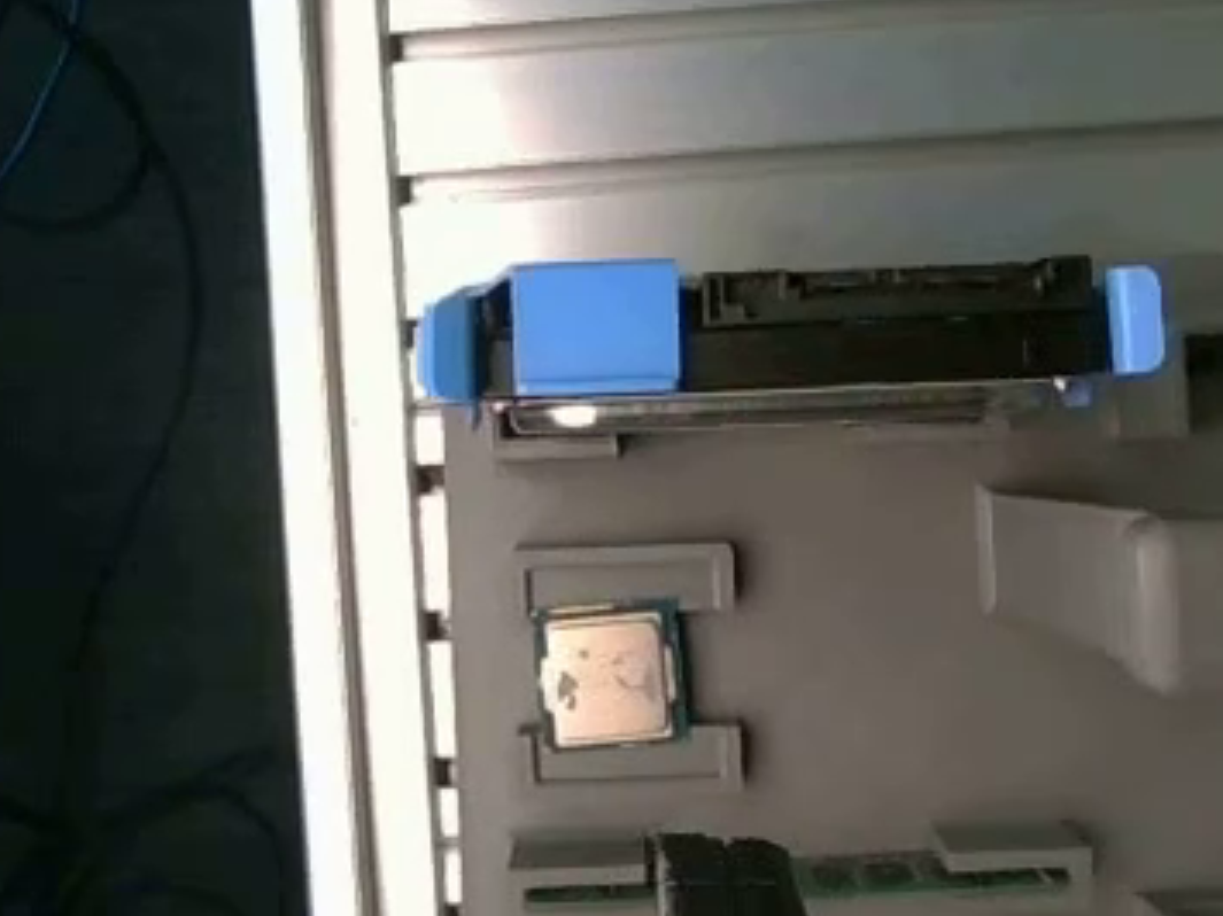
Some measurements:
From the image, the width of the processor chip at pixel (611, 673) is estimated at 3.7 centimetres.
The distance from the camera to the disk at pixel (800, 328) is 21.7 centimetres.
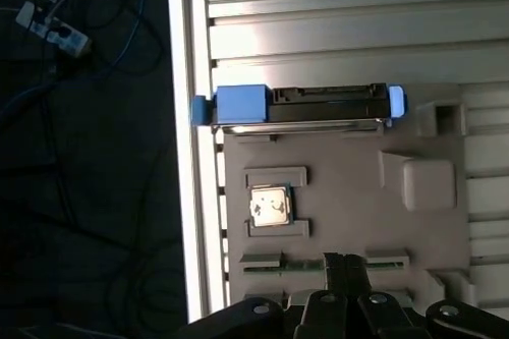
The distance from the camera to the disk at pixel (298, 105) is 22.0 centimetres.
